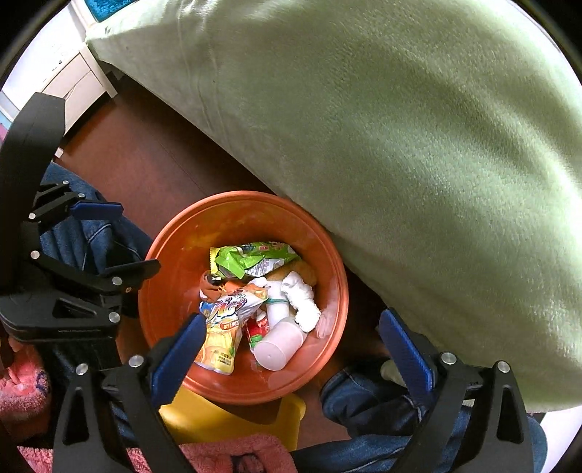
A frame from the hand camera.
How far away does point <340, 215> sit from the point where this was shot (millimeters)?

178 millimeters

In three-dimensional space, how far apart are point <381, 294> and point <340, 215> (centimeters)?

10.9 centimeters

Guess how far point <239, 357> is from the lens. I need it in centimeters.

31.5 centimeters

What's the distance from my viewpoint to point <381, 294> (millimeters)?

230 millimeters

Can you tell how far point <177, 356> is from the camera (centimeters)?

7.5 centimeters

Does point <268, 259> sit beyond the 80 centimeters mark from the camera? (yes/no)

no

